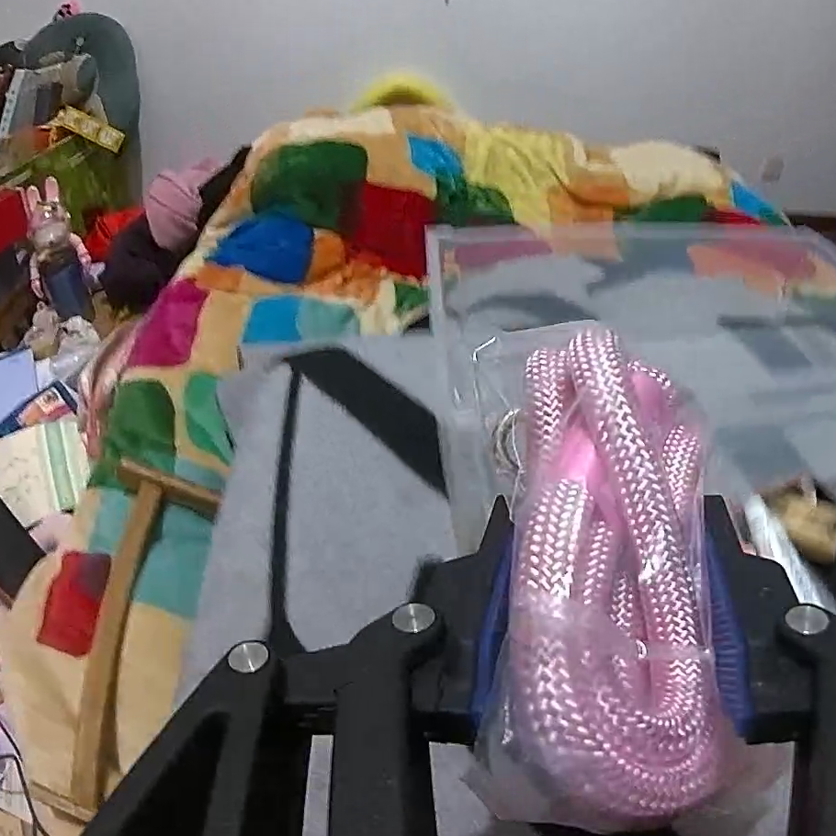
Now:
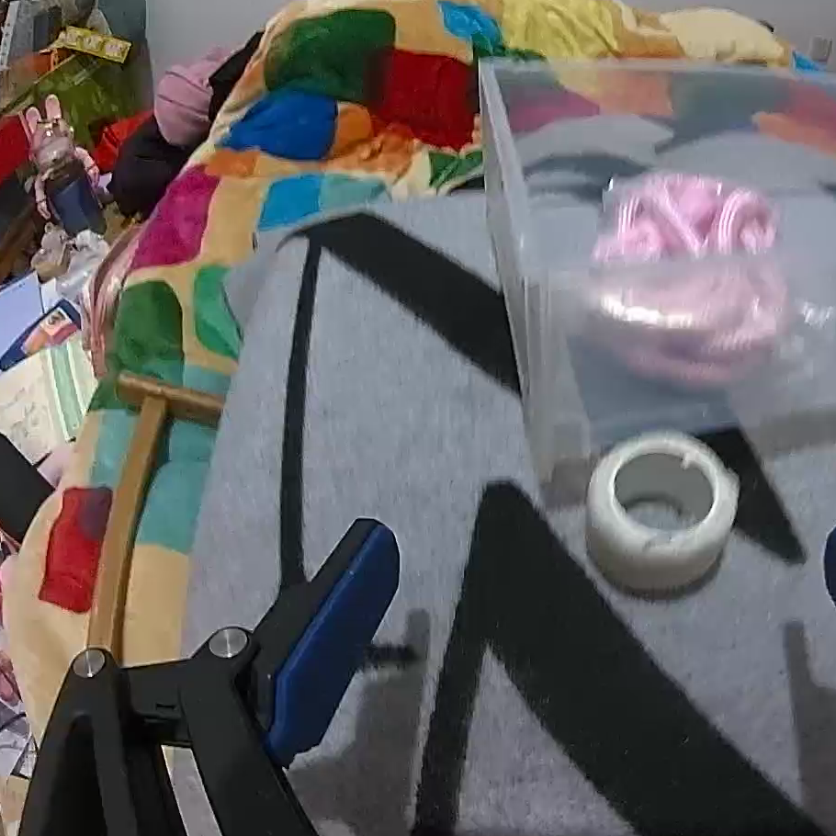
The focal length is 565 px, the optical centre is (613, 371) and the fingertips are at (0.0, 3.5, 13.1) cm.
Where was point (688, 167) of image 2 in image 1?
[605, 314]
